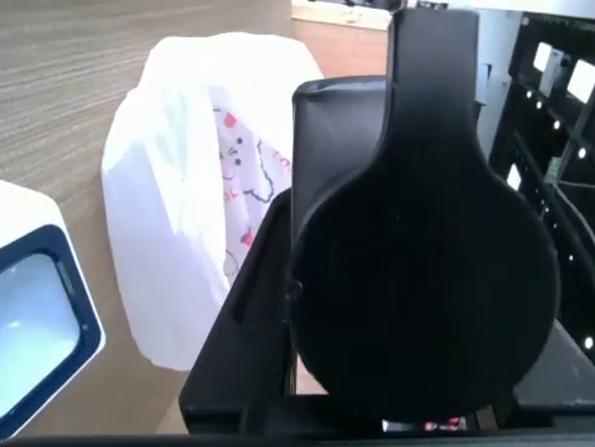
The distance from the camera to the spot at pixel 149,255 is 32.8 cm.
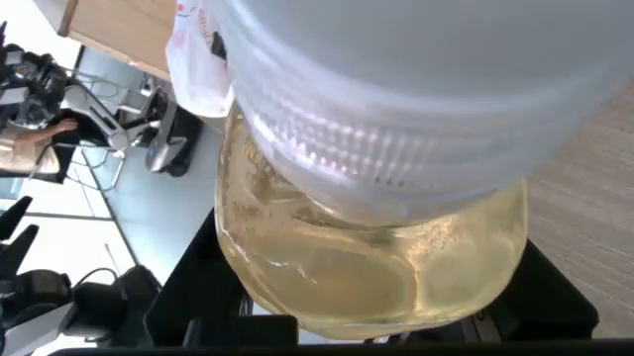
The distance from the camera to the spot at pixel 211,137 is 194.3 cm.
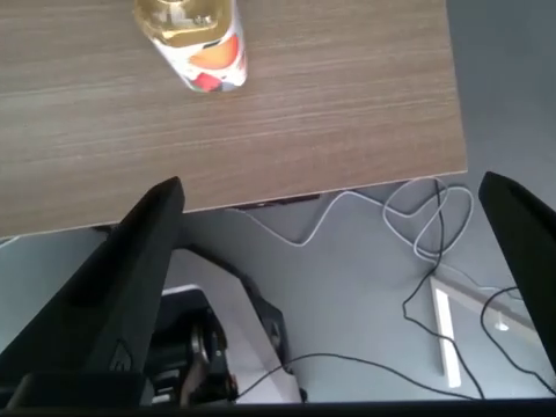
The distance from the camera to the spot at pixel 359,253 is 111.9 cm.
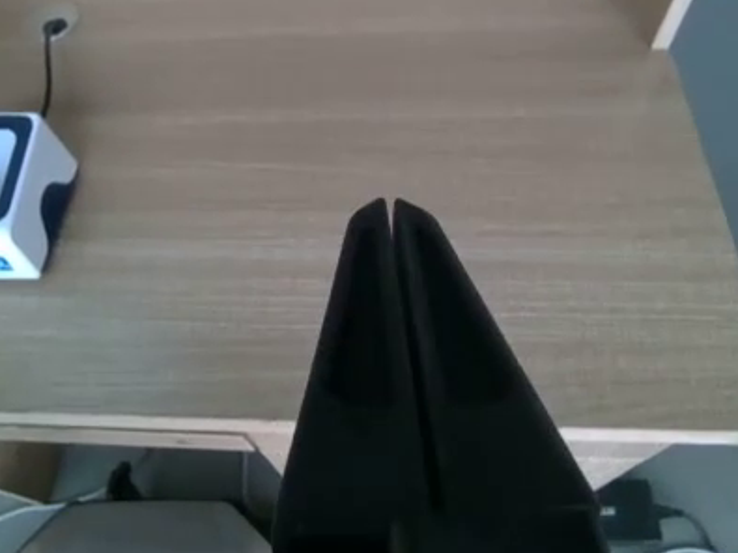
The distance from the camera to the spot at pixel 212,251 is 45.8 cm.
